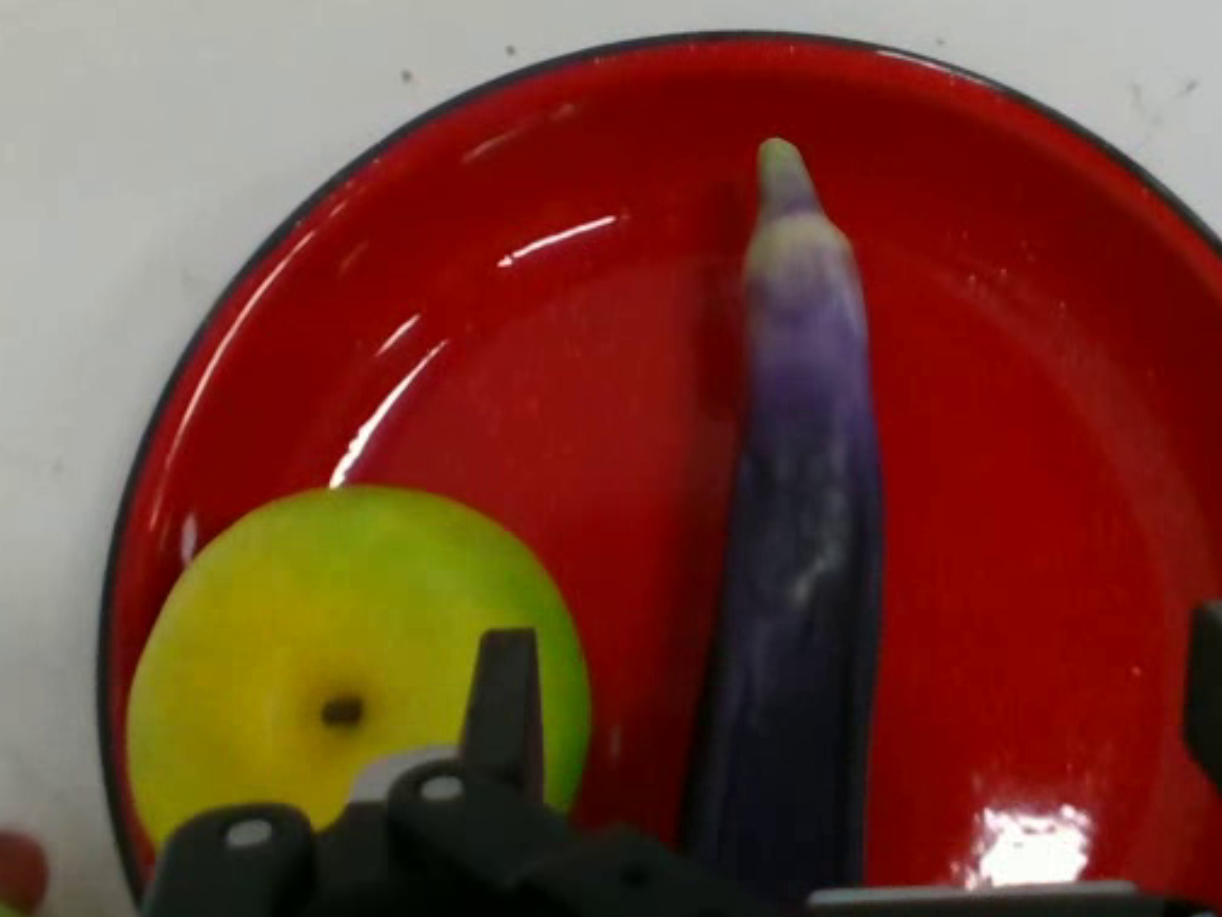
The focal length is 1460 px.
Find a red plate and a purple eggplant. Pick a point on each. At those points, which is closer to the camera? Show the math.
Red plate: pixel (493, 321), depth ~ 32.5 cm
Purple eggplant: pixel (779, 770), depth ~ 26.7 cm
Compare the depths: 26.7 < 32.5
Answer: purple eggplant
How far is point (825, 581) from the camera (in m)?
0.274
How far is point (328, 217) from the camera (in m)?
0.296
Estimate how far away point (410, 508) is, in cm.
26.7
